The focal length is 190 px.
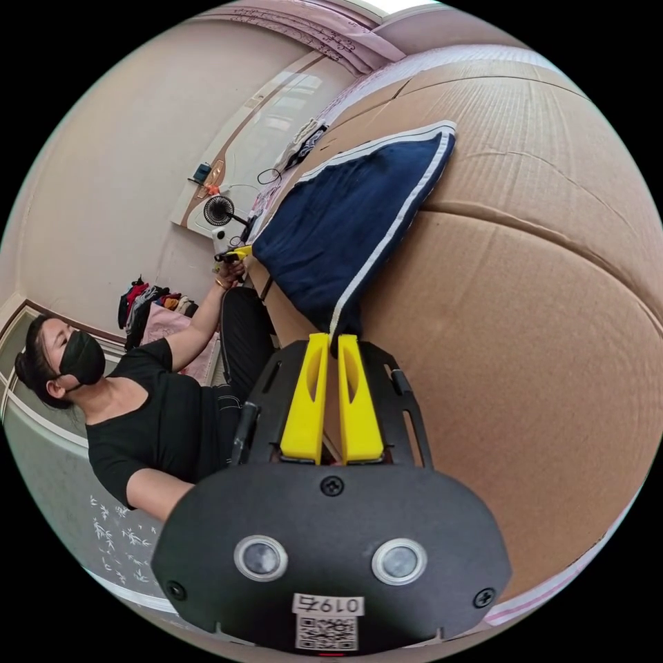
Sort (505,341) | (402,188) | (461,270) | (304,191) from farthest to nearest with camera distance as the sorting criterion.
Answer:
(304,191)
(402,188)
(461,270)
(505,341)

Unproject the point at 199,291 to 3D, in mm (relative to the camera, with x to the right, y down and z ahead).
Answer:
(-1882, -671, 2290)

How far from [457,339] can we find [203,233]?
2.666m

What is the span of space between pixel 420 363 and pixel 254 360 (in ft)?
3.078

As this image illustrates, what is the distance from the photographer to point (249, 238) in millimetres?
1551

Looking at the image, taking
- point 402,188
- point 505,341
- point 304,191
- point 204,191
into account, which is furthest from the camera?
point 204,191

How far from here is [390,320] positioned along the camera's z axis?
278 mm

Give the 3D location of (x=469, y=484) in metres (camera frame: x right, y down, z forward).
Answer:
(0.148, 0.157, 0.144)

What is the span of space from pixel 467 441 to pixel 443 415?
0.042 m

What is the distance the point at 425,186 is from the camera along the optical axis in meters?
0.233

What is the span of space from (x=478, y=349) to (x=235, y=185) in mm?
2663

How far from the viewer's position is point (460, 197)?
0.212m

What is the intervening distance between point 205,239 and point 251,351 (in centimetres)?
204.8

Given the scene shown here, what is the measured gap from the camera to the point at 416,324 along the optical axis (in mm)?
244

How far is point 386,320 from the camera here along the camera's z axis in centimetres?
28.5

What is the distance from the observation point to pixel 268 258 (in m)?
0.659

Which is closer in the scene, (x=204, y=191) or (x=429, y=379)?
(x=429, y=379)

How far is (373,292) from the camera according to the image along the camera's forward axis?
31.4 centimetres

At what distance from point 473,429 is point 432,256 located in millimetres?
226

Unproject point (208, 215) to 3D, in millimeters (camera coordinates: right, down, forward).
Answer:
(-1225, -1206, 1444)

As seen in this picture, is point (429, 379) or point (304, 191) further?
point (304, 191)

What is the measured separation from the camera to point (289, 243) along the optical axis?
588 mm

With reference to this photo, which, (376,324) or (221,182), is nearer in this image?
(376,324)
